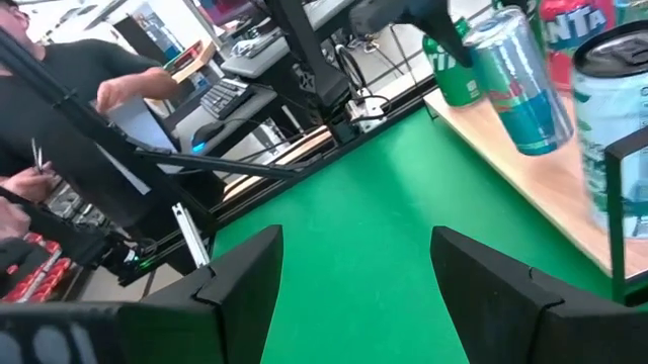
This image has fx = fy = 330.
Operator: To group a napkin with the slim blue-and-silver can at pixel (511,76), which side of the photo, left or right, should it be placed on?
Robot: right
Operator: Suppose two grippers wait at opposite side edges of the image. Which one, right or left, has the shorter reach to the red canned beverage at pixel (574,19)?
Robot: right
